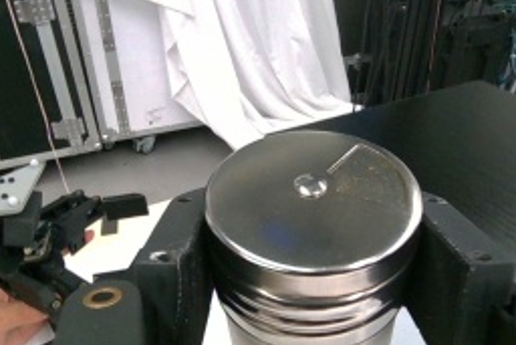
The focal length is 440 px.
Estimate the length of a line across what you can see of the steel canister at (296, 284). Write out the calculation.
True size ≈ 3.7 cm
Edge pixels: (214, 284), (404, 284)
Size in pixels = 404 - 214 = 190 px
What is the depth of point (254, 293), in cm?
7.9
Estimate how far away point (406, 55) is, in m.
1.306
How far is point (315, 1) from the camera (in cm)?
175.5
